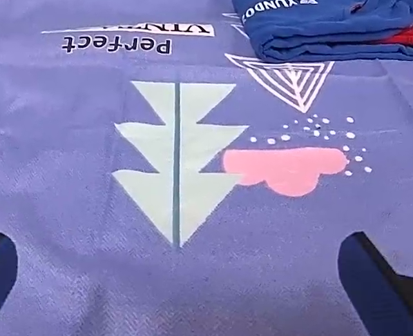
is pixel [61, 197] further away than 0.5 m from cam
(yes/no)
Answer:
No.
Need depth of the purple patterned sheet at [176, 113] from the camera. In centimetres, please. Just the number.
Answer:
31.2
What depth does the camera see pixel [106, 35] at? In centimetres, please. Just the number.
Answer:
34.9
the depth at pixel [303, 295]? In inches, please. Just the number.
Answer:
7.8
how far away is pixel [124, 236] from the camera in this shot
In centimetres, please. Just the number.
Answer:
22.7
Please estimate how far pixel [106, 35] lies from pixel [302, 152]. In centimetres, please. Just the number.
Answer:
20.9
